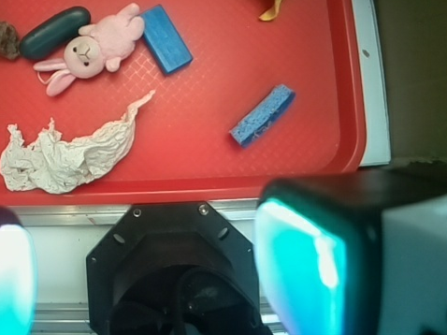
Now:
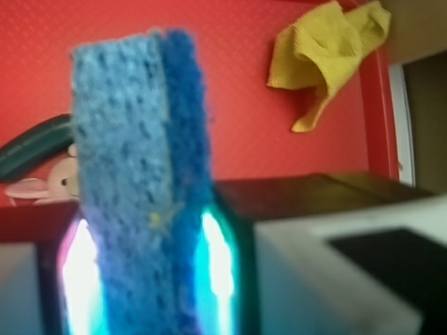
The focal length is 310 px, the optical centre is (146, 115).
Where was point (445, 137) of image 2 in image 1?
[402, 19]
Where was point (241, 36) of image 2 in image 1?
out of view
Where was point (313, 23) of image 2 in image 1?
out of view
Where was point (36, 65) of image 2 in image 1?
out of view
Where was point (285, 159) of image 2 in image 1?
[257, 45]
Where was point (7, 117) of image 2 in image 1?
[33, 17]
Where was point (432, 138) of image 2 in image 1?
[392, 23]
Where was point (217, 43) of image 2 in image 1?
out of view
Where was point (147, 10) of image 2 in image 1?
out of view
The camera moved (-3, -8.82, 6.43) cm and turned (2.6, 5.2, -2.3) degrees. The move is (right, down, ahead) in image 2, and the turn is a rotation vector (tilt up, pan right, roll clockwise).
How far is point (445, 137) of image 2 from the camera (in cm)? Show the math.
Match in image 1: (402, 19)
Lens distortion: too large to triangulate
Depth ≈ 23.5 cm
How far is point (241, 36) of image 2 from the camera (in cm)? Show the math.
Match in image 1: out of view, so can't triangulate
Depth ≈ 25.9 cm
